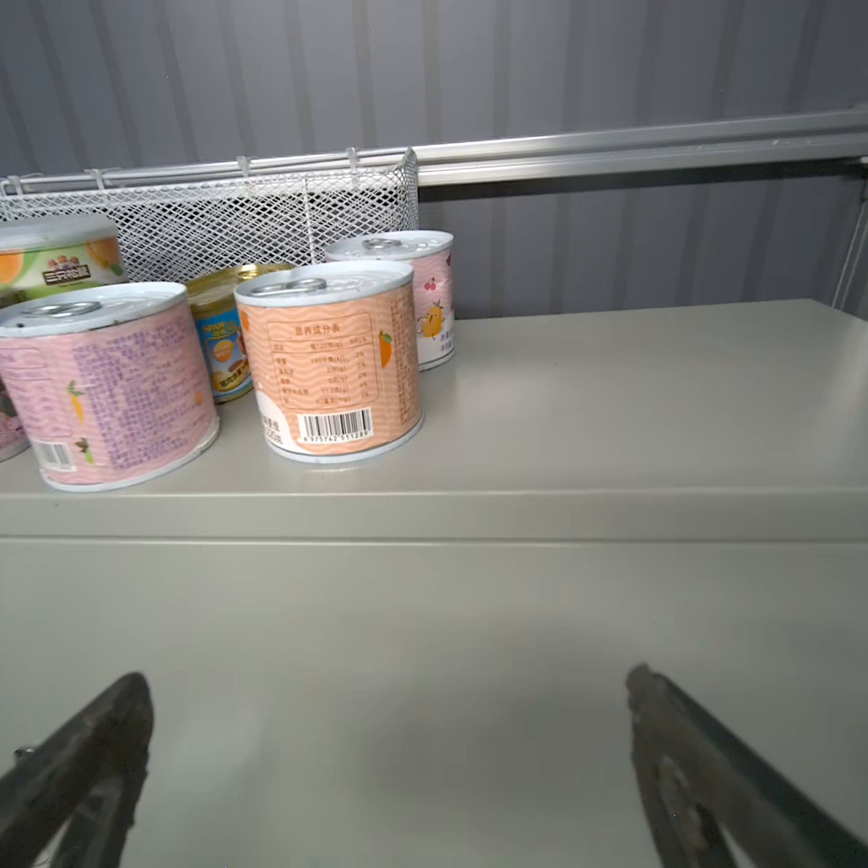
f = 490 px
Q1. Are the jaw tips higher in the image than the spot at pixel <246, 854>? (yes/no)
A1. yes

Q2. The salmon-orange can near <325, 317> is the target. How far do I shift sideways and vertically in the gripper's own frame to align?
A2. 0.9 inches to the left / 1.6 inches up

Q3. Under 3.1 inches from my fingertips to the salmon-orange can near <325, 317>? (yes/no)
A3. no

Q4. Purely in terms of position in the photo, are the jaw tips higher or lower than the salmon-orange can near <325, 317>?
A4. lower

